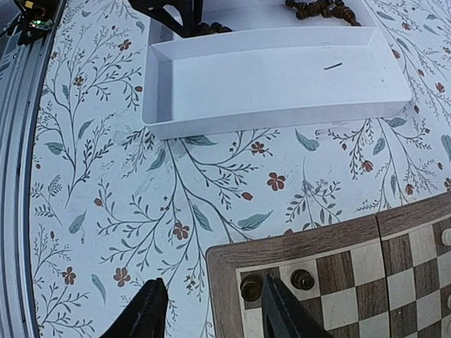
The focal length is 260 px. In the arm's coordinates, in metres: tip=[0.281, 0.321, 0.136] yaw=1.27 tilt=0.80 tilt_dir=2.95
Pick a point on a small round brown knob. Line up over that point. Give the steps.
Small round brown knob: pixel (251, 285)
Spot straight below the gripper: (228, 269)
Gap right in the picture ≈ 0.017 m
Gap up in the picture ≈ -0.012 m
Picture right, in the arm's axes = (cos(yaw), sin(yaw)) = (cos(1.27), sin(1.27)) = (0.296, 0.955)
Picture up, in the arm's axes = (-sin(yaw), cos(yaw)) = (-0.955, 0.296)
Move = gap right × picture right + gap up × picture up = 0.017 × (0.296, 0.955) + (-0.012) × (-0.955, 0.296) = (0.016, 0.013) m
Goal = tip + move = (0.281, 0.321) + (0.016, 0.013) = (0.297, 0.334) m
Distance to move = √(0.016² + 0.013²) = 0.021 m
Lined up already (within 0.02 m)? 0.021 ≥ 0.02, so no
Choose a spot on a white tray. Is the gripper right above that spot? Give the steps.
White tray: pixel (258, 76)
Spot straight below the gripper: (228, 269)
Gap right in the picture ≈ 0.039 m
Gap up in the picture ≈ 0.188 m
Picture right, in the arm's axes = (cos(yaw), sin(yaw)) = (cos(1.27), sin(1.27)) = (0.296, 0.955)
Picture up, in the arm's axes = (-sin(yaw), cos(yaw)) = (-0.955, 0.296)
Move = gap right × picture right + gap up × picture up = 0.039 × (0.296, 0.955) + 0.188 × (-0.955, 0.296) = (-0.168, 0.093) m
Goal = tip + move = (0.281, 0.321) + (-0.168, 0.093) = (0.113, 0.414) m
Distance to move = √((-0.168)² + 0.093²) = 0.192 m
Lined up (within 0.02 m)? 0.192 ≥ 0.02, so no
